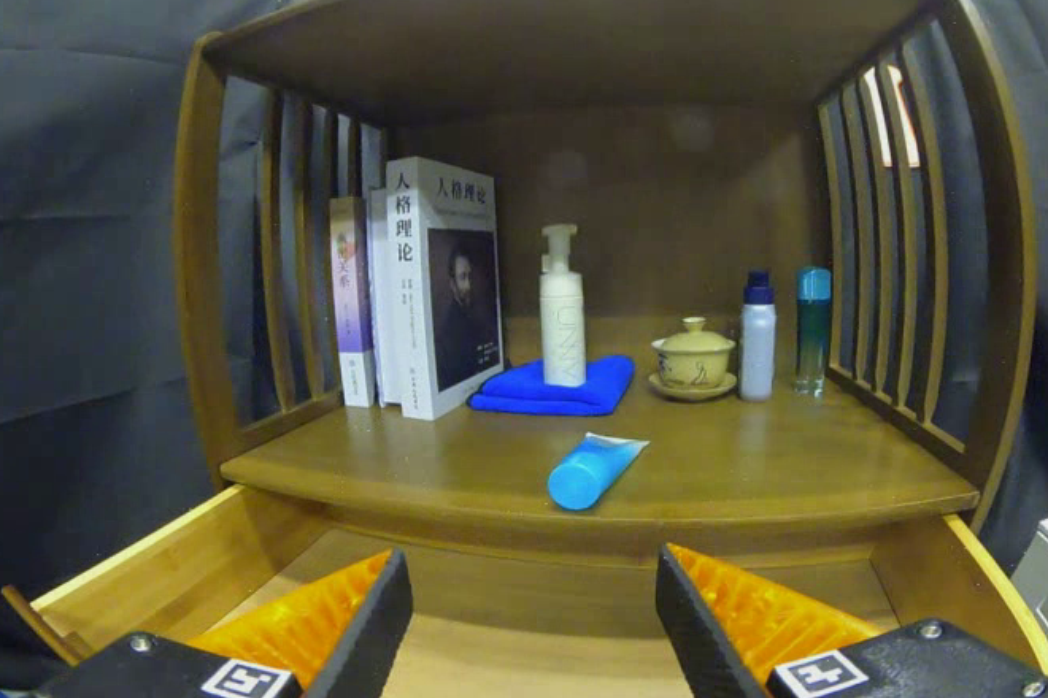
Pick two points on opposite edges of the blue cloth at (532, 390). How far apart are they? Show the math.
Physical span ≈ 15.5 cm
Edge pixels: (471, 395), (630, 383)
Span in the image = √((630 − 471)² + (395 − 383)²) = 159 px
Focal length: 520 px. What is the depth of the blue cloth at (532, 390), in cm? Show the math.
Depth = focal length × physical span / span in the image = 520 × 15.5 / 159 = 50.7 cm
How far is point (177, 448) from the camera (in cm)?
79.6
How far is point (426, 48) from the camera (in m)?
0.363
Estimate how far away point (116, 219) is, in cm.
69.4
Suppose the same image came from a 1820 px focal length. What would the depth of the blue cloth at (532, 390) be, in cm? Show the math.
Depth = focal length × physical span / span in the image = 1820 × 15.5 / 159 = 177.4 cm
